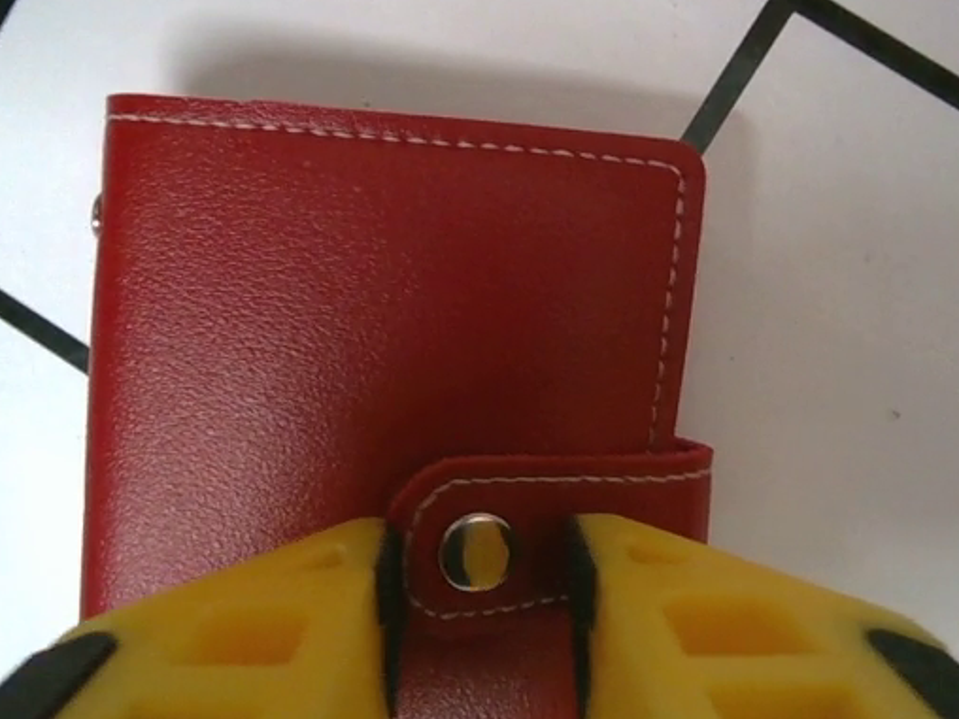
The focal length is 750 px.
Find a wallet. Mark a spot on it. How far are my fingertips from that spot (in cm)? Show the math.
Where the fingertips would meet: at (486, 556), depth ~ 9.3 cm
Wallet: at (404, 319), depth ~ 9.0 cm
Forward = object depth - fingertip depth = 9.0 - 9.3 = -0.3 cm
Right of the fingertips ~ -1.0 cm
Down from the fingertips ~ -3.0 cm
Total distance = sqrt(forward**2 + right**2 + down**2) = sqrt((-0.3)**2 + (-1.0)**2 + (-3.0)**2) = 3.2 cm
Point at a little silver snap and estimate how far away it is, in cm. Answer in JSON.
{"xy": [476, 546], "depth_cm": 8.7}
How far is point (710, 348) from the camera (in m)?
0.11
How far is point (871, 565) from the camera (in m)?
0.11
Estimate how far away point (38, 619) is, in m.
0.12
